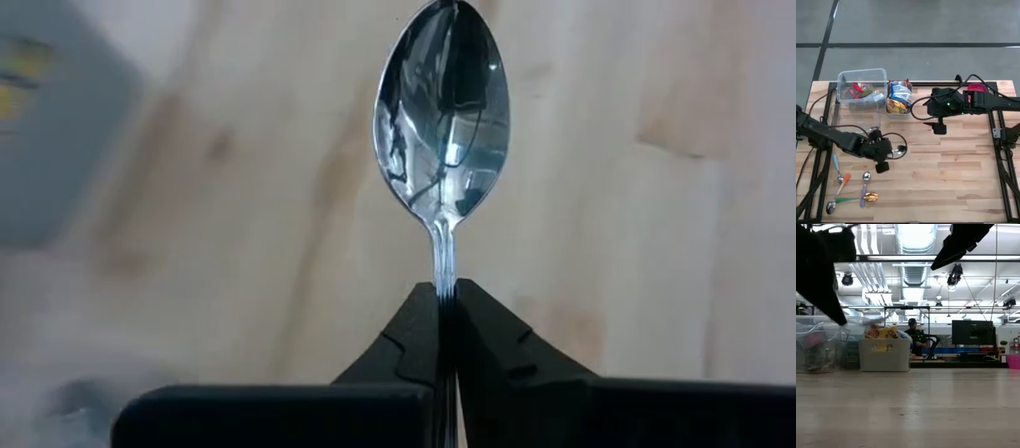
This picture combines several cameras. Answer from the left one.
Tell me if the shiny metal spoon at 444,106 is nearer to the camera than 7 cm. Format: JSON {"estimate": false}
Compute the depth of the blurred light wooden table at 646,237 in camera coordinates. Report lengths in cm. Format: JSON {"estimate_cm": 19.3}
Say the depth of the point at 654,165. Report lengths in cm. Format: JSON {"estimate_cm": 20.3}
what depth is the point at 315,297 at
Report lengths in cm. Format: JSON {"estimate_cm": 19.4}
